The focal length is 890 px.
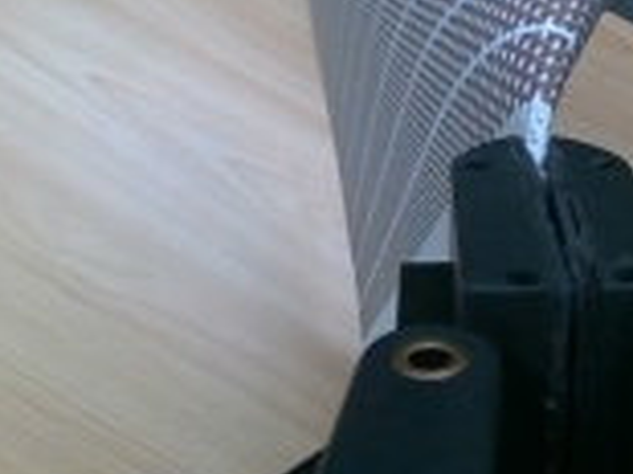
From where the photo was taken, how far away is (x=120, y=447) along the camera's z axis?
1.120 feet

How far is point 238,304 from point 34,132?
11.7 centimetres

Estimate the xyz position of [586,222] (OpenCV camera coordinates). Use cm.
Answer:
(2.7, -0.1, 8.7)

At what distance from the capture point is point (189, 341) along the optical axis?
0.359m

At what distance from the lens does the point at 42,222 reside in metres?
0.378

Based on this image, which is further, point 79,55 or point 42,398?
point 79,55

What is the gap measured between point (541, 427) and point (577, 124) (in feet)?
1.159

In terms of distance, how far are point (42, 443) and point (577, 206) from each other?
0.289m

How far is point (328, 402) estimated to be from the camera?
0.350 metres

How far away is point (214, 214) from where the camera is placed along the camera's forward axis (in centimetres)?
38.3

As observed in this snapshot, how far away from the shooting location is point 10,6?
42.4 centimetres

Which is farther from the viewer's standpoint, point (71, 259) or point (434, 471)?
point (71, 259)

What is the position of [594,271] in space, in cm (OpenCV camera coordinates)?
(2.5, 0.3, 7.9)

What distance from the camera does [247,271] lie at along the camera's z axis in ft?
1.221

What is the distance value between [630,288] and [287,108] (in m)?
0.341

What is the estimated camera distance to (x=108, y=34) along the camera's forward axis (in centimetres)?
41.9

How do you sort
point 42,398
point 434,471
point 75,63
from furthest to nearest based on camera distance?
1. point 75,63
2. point 42,398
3. point 434,471

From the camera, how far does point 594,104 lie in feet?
1.361

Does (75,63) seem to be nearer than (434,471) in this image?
No

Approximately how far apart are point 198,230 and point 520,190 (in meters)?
0.294

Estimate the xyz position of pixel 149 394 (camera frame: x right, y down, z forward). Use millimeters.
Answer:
(-60, 57, 350)

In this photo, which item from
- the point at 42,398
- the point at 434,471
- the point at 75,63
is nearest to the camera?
the point at 434,471

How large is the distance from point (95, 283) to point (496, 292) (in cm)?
30.8
